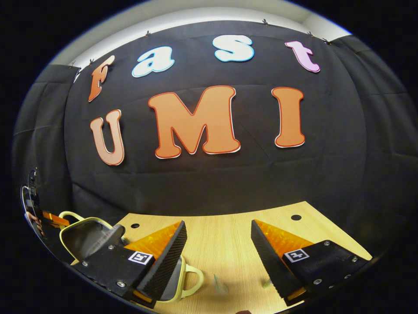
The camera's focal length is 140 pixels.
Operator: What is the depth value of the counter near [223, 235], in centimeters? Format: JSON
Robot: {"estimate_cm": 50.1}
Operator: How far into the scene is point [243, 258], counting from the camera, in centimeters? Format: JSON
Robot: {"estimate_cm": 34.6}
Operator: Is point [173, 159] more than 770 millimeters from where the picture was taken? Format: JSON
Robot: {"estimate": false}
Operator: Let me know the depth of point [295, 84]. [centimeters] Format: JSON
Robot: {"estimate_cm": 45.5}
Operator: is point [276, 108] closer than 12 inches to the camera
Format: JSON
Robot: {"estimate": false}
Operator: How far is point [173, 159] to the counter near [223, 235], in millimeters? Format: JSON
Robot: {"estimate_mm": 426}
